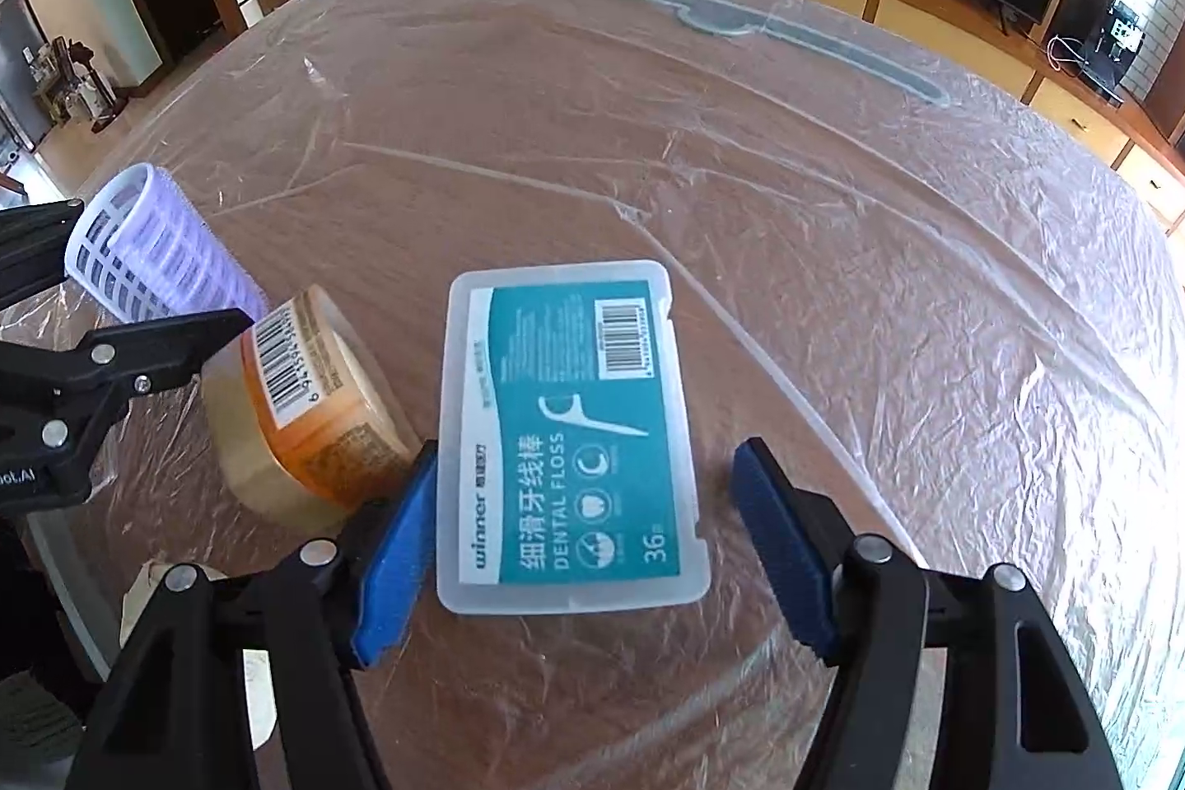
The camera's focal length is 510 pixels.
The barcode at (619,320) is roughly 0.5 inches across.
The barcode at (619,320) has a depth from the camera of 4.4 inches.
